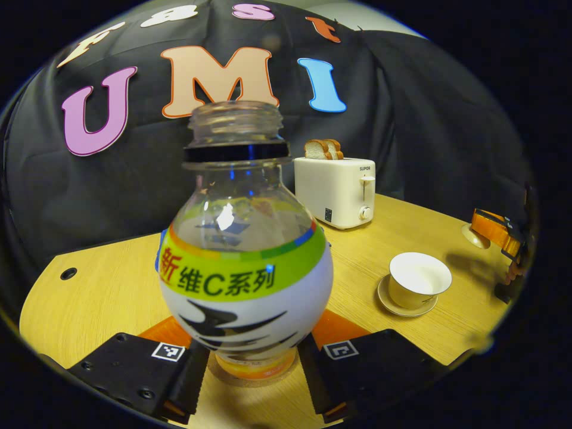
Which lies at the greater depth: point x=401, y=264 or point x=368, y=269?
point x=368, y=269
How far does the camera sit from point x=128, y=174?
0.454 m
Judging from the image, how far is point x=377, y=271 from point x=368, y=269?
0.015 m
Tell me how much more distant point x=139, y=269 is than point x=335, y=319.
0.164 m
